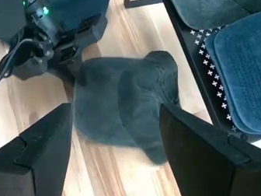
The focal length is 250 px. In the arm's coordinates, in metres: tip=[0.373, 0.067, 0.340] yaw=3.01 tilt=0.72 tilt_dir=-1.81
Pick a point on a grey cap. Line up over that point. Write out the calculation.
Grey cap: at (126, 100)
Where the gripper would land: (81, 151)
Gap right in the image ≈ 0.072 m
Gap up in the image ≈ 0.080 m
Image right, in the arm's axes = (cos(yaw), sin(yaw)) = (cos(3.01), sin(3.01)) = (-0.991, 0.131)
Image up, in the arm's axes = (-sin(yaw), cos(yaw)) = (-0.131, -0.991)
Move = gap right × image right + gap up × image up = 0.072 × (-0.991, 0.131) + 0.080 × (-0.131, -0.991) = (-0.082, -0.070) m
Target = tip + move = (0.373, 0.067) + (-0.082, -0.070) = (0.291, -0.003) m
Distance to move = √((-0.082)² + (-0.070)²) = 0.108 m
Lined up already (within 0.02 m)? 0.108 ≥ 0.02, so no
